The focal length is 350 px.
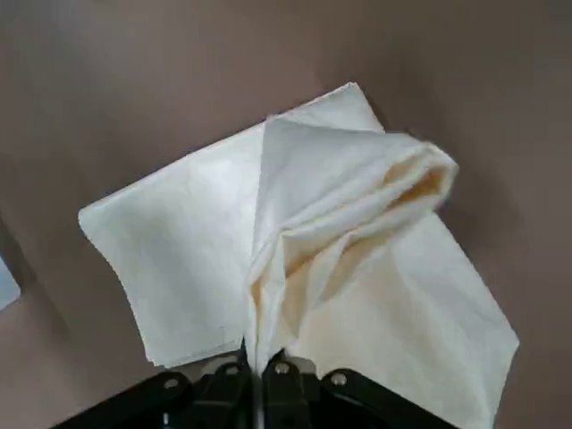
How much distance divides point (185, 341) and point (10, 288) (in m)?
0.27

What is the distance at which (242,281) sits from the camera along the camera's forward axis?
0.41m

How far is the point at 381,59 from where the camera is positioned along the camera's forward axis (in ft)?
1.17

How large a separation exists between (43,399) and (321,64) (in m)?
0.60

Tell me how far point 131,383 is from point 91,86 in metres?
0.40

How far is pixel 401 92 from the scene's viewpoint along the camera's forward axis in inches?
14.07

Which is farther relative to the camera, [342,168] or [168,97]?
[168,97]

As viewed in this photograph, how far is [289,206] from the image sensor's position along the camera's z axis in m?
0.12

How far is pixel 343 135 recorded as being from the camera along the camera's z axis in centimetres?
14.5

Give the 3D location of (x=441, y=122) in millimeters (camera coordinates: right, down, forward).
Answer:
(159, -96, 353)

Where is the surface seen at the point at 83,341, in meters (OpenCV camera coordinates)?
(-0.285, 0.176, 0.480)

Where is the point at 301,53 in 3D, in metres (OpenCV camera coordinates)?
(0.016, -0.176, 0.373)

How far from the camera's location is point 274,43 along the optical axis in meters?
0.38

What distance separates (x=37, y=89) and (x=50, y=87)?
20 millimetres

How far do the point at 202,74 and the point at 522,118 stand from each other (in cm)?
34.2

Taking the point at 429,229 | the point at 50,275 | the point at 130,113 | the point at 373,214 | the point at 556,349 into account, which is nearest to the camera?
the point at 373,214

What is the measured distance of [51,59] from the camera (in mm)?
436

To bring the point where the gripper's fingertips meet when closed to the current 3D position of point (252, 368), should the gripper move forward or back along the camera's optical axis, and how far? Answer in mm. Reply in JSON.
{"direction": "back", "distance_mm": 32}

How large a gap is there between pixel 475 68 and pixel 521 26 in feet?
0.17

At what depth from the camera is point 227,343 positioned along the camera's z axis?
0.43 metres

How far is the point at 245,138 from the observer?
1.281ft

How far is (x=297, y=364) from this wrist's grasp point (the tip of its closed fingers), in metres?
0.04

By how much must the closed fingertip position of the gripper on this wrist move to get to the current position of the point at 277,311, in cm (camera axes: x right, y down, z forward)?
(0.5, -2.1, -3.2)

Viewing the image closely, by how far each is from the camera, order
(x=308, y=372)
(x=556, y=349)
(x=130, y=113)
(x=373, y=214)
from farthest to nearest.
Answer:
(x=130, y=113) → (x=556, y=349) → (x=373, y=214) → (x=308, y=372)

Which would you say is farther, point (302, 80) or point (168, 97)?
point (168, 97)

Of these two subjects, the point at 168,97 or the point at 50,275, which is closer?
the point at 168,97

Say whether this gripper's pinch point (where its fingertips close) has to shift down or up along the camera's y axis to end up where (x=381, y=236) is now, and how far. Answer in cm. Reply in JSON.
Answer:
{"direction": "up", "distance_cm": 4.6}
